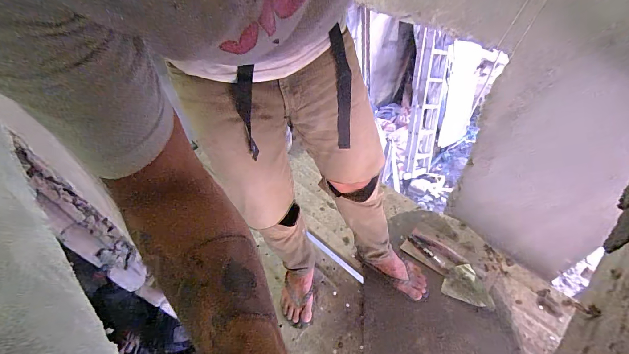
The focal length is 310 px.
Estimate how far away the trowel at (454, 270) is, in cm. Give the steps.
Endpoints: (414, 233), (483, 307)
Real span ≈ 36.9 cm
Apparent span = √((483 - 414)² + (307 - 233)²) = 101 px
Depth = focal length · real span / apparent span = 310 · 36.9 / 101 = 113.3 cm
